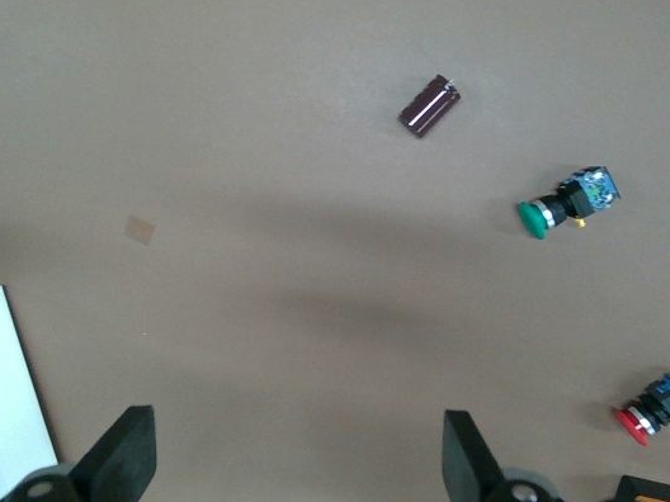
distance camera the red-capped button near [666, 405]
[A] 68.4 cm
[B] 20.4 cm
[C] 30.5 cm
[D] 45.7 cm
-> D
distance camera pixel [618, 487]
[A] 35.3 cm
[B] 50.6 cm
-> B
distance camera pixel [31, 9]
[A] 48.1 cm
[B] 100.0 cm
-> A
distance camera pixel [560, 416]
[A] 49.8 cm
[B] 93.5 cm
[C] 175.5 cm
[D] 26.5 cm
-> A
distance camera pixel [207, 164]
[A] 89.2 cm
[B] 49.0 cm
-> B
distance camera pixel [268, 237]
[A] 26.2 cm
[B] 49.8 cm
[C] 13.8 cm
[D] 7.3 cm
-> B
